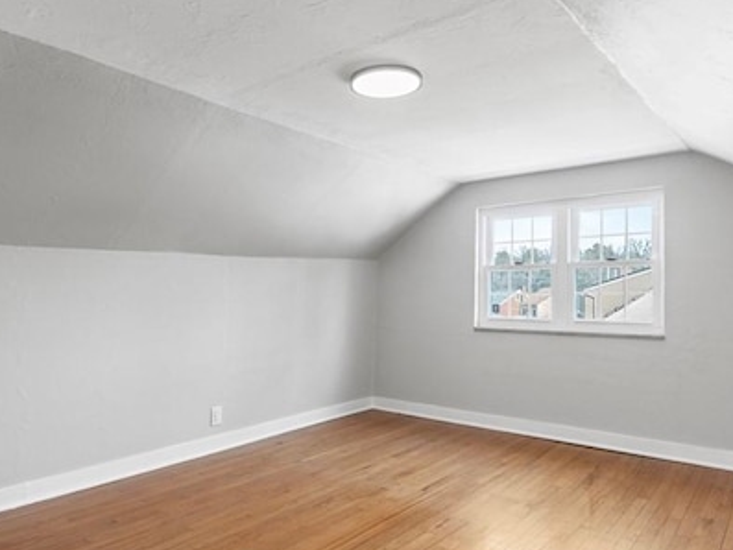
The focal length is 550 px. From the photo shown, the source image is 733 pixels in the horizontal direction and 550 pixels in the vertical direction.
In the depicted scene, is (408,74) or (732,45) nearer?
(732,45)

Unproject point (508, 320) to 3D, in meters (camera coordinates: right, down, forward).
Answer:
(1.29, 0.42, 5.08)

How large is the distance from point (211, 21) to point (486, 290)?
12.4ft

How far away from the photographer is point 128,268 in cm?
366

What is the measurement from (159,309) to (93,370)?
61 cm

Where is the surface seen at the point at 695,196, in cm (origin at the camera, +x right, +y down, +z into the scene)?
(240, -57, 419)

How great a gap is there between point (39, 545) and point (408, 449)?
2.62 meters

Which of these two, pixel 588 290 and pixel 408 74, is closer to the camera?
pixel 408 74

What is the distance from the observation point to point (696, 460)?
160 inches

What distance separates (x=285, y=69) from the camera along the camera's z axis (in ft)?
8.35

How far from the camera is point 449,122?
134 inches

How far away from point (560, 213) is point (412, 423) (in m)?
2.32

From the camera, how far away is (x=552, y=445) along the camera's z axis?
4.50m

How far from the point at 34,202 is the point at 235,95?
1242 mm

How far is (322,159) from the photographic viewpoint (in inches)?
152

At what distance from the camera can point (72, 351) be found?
11.0 feet

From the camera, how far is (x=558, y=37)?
7.58ft

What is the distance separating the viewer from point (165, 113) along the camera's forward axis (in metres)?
2.81

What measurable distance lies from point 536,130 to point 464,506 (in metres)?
2.36

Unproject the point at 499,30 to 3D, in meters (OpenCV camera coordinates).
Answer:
(0.52, -0.97, 2.24)

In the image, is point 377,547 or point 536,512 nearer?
point 377,547

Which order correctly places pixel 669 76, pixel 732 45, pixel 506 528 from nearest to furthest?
pixel 732 45 → pixel 669 76 → pixel 506 528

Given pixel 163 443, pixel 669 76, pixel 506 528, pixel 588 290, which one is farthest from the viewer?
pixel 588 290
